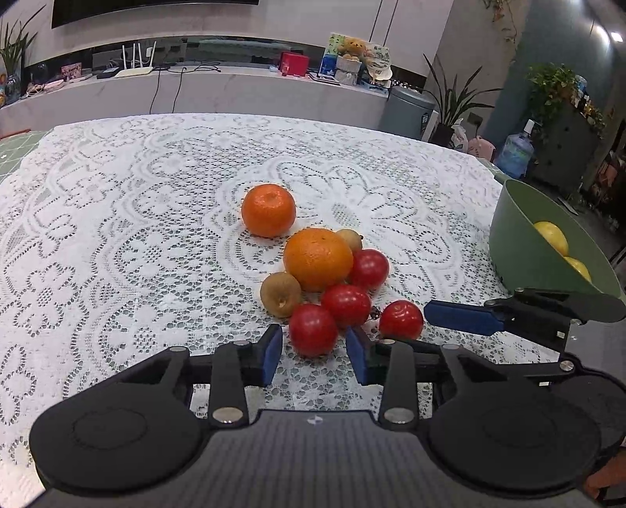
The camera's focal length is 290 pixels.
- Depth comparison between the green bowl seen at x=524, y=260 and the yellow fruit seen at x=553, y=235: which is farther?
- the yellow fruit
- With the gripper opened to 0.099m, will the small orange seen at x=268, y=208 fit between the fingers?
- yep
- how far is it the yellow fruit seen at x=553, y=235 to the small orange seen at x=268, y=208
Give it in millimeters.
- 339mm
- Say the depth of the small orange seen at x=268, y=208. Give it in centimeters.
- 21.7cm
